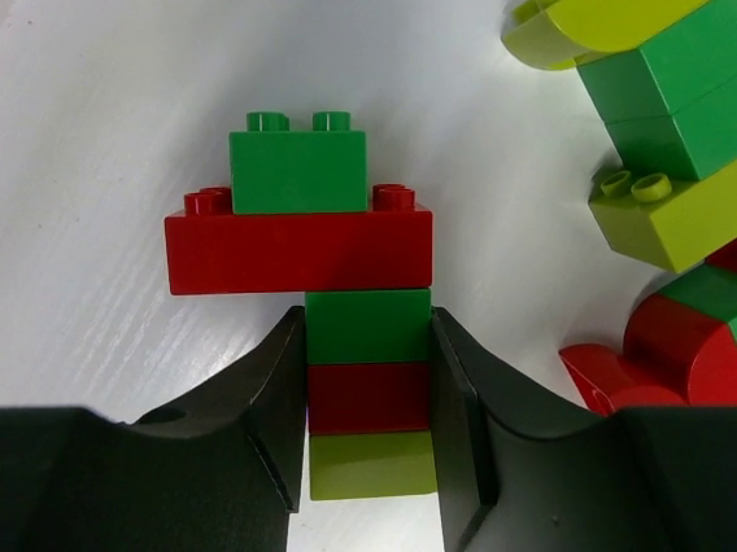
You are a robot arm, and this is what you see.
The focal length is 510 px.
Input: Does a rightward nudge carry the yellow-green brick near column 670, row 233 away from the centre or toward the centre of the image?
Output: Away from the centre
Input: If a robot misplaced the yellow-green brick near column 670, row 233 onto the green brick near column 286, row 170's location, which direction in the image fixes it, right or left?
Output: Right
